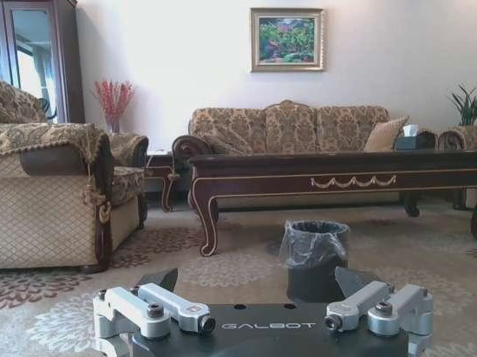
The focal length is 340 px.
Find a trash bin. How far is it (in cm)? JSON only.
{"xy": [314, 245], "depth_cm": 119.6}
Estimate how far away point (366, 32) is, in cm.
363.7
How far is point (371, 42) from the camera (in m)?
3.653
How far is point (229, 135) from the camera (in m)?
2.938
